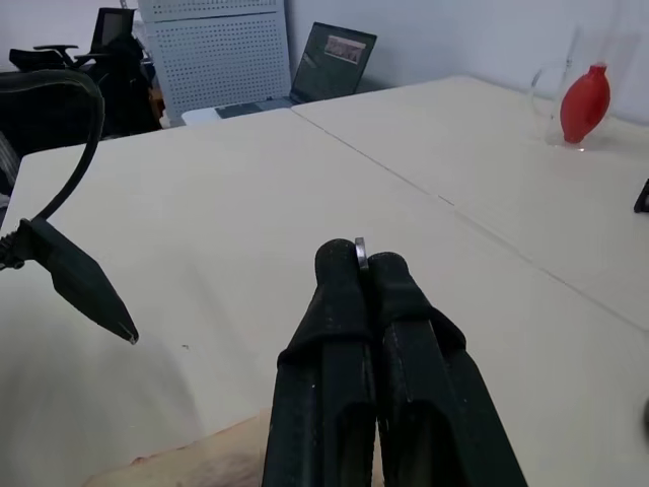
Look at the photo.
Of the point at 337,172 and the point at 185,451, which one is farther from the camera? The point at 337,172
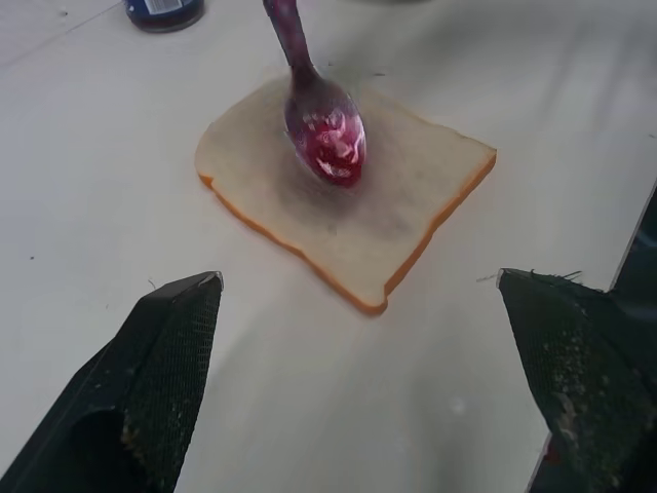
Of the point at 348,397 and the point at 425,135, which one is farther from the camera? The point at 425,135
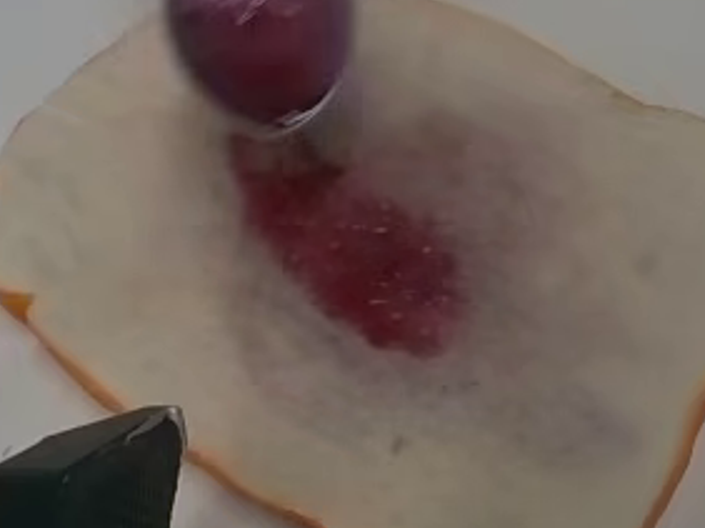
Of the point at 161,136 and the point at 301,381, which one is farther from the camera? The point at 161,136
